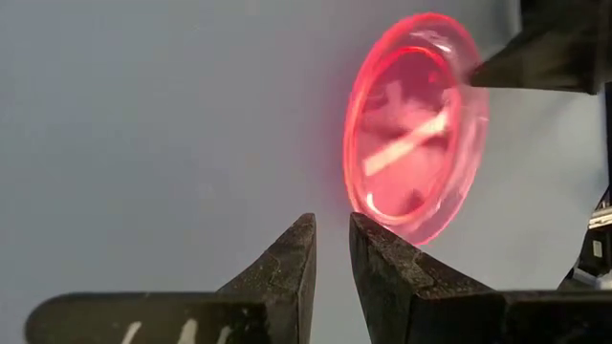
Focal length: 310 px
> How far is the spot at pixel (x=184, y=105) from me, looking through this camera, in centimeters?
About 13.8 cm.
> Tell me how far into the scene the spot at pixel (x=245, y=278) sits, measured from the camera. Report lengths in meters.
About 0.062 m.
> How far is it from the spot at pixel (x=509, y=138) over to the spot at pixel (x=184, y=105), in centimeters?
About 31.9 cm.
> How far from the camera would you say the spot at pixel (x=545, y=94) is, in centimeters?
About 35.4 cm.
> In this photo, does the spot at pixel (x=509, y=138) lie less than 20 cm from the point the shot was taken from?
No.
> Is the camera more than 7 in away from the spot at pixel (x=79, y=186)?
No.
